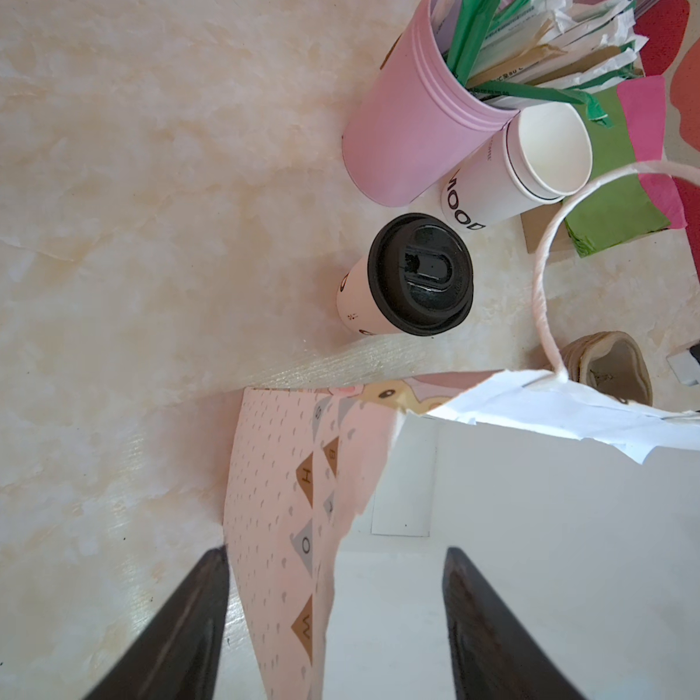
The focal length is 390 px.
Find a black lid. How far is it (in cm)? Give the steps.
Pixel: (419, 261)
Edge pixels: (369, 282), (471, 266)
Apparent size = √((471 - 369)² + (282 - 266)²) = 103 px
Actual size ≈ 8.1 cm
Distance = focal length · actual size / apparent size = 390 · 8.1 / 103 = 30.7 cm
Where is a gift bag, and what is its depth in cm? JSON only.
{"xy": [613, 577], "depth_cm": 21.9}
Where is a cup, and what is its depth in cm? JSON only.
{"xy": [543, 147], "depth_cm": 34.1}
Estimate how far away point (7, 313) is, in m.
0.294
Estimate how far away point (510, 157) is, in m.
0.344
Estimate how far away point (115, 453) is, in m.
0.309
